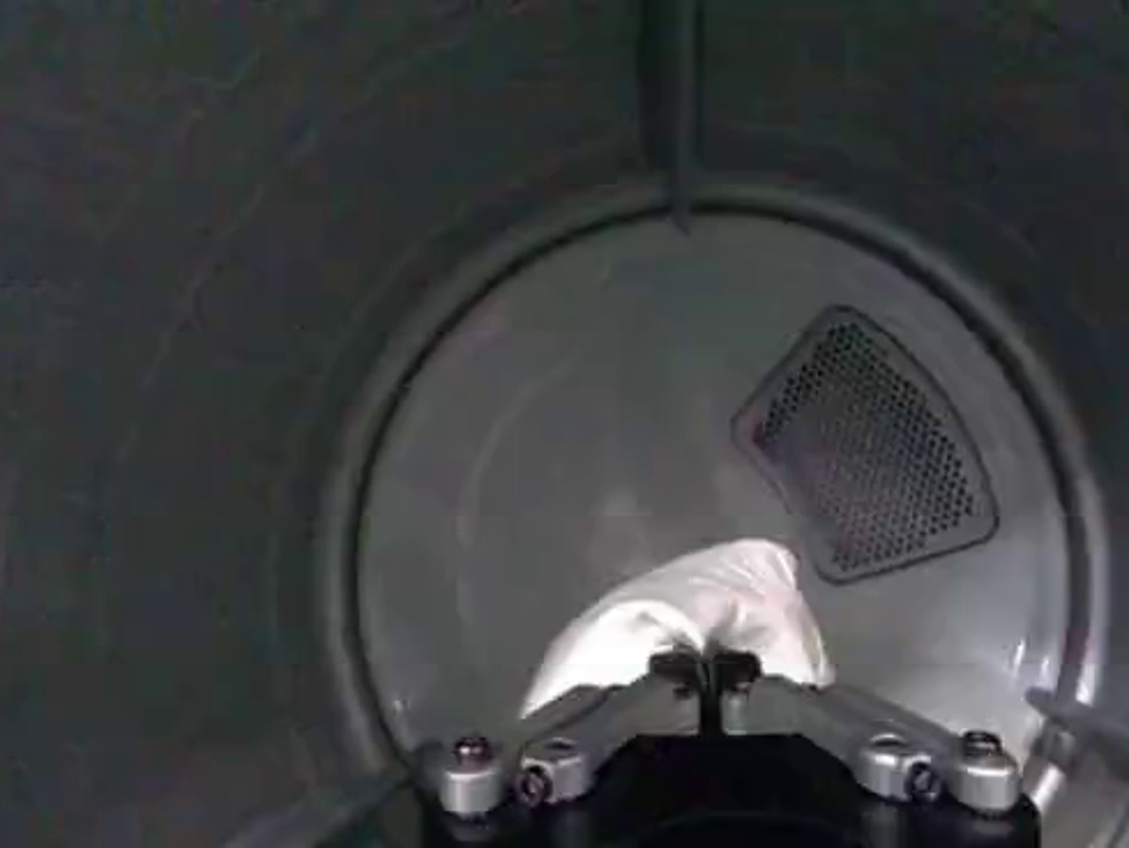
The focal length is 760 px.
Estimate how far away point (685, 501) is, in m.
0.695
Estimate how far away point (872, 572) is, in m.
0.663
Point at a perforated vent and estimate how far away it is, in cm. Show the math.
Position in the image: (867, 443)
Edge pixels: (796, 343), (928, 557)
Span in pixels = √((928 − 796)² + (557 − 343)²) = 251 px
True span ≈ 22.1 cm
Distance = focal length × true span ÷ span in pixels = 760 × 22.1 ÷ 251 = 66.9 cm
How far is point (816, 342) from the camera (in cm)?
69.4
